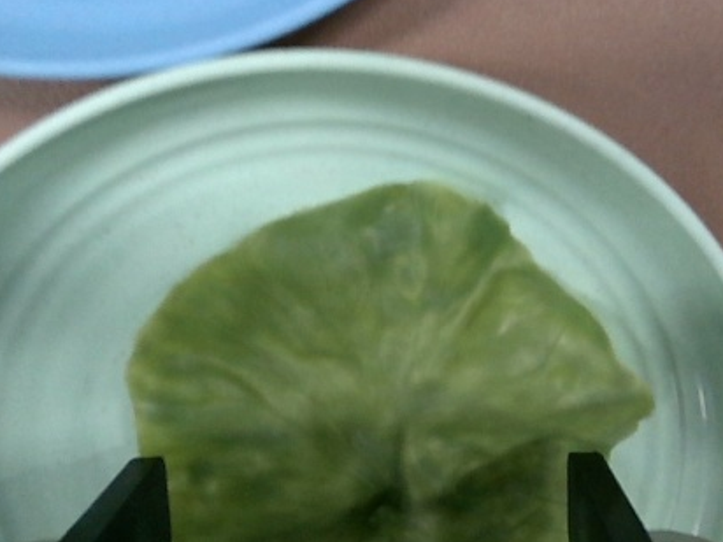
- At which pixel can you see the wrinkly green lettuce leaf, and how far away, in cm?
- (376, 399), 15.0 cm
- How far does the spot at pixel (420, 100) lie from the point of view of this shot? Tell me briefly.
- Approximately 12.9 cm.
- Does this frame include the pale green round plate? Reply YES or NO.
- YES
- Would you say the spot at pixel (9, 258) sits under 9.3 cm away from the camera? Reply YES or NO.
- NO
